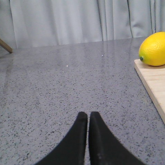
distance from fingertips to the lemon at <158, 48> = 27 cm
